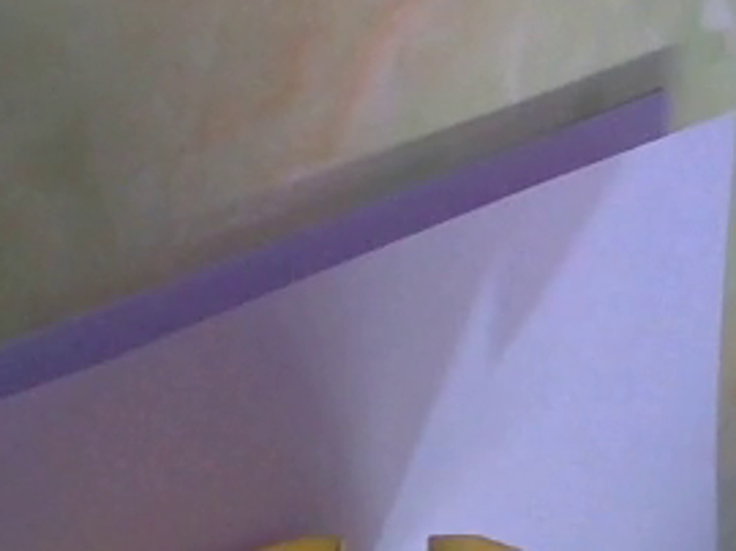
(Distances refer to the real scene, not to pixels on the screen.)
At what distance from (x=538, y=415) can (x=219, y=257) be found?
5.1 cm

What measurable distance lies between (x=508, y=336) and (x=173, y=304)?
0.143 feet

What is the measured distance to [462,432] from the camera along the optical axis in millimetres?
112

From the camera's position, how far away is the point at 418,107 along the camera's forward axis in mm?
96

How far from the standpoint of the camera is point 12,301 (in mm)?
72

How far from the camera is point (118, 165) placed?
7.5 centimetres

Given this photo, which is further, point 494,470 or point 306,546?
point 494,470

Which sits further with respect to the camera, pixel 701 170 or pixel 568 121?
pixel 701 170

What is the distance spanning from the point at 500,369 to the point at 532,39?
35mm

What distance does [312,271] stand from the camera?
3.59 inches

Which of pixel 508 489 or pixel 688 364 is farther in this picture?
pixel 688 364

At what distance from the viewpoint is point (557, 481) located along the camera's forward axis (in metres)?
0.129

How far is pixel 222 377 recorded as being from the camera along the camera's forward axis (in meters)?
0.087

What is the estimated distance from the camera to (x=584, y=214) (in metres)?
0.119

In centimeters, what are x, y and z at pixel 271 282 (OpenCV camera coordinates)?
(-0.8, 0.0, 8.8)

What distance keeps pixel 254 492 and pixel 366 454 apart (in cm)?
1.3

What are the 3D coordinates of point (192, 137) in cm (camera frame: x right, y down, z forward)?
(-1.3, -1.0, 7.9)

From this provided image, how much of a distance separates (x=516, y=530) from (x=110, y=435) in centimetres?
6.0

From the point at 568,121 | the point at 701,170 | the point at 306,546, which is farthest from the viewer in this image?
the point at 701,170

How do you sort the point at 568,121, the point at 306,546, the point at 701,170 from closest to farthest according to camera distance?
the point at 306,546 → the point at 568,121 → the point at 701,170

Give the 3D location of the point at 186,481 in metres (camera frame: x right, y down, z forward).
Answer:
(-0.014, 0.016, 0.087)

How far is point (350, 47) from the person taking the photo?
88 mm

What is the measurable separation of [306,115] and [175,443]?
0.028 meters
